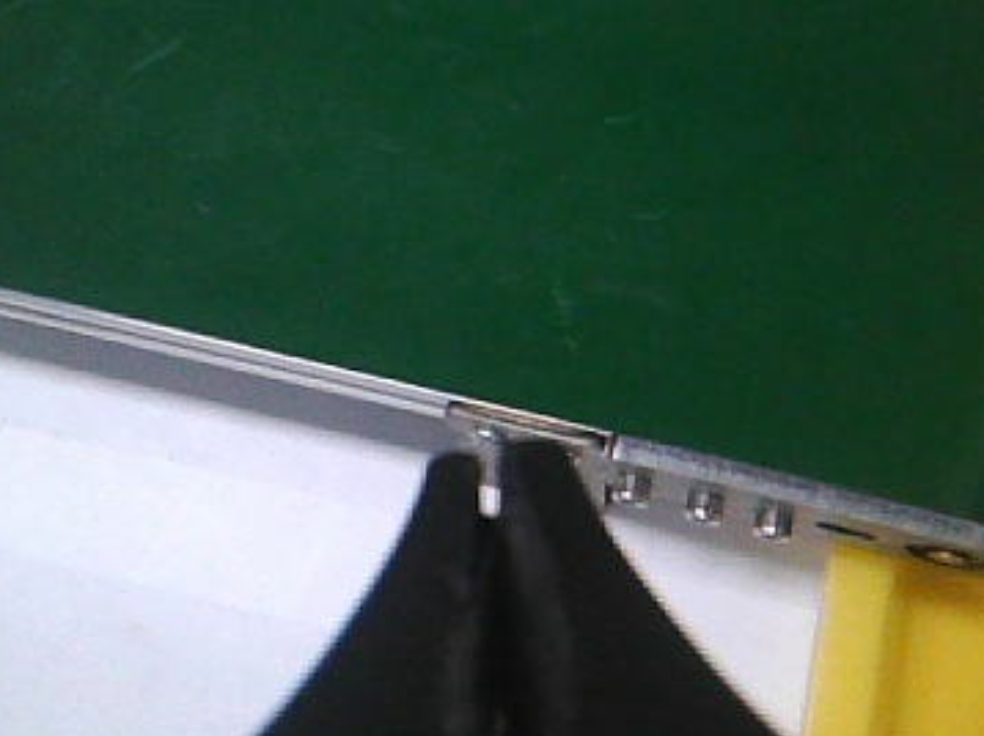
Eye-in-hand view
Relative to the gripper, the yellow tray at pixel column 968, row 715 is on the right.
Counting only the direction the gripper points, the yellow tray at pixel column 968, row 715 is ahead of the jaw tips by 149 mm.
